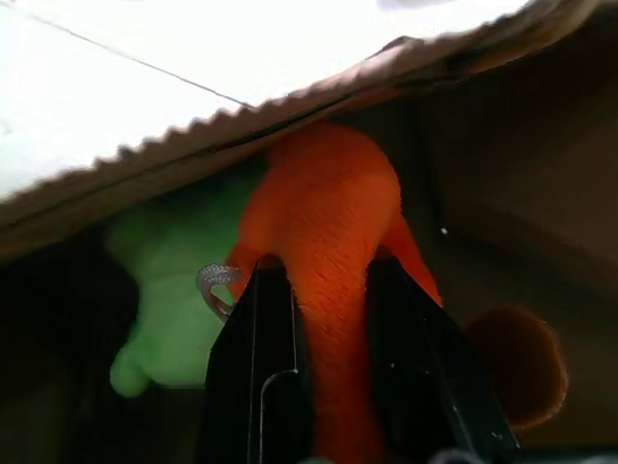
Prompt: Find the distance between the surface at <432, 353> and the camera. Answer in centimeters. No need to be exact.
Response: ~7 cm

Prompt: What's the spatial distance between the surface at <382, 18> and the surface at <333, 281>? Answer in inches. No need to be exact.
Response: ~13 in

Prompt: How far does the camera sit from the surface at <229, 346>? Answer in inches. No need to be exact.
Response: ~3 in

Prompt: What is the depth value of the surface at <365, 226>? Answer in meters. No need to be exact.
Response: ~0.09 m

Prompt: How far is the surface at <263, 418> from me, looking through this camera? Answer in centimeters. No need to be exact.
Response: ~6 cm

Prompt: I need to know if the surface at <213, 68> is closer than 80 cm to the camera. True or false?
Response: True

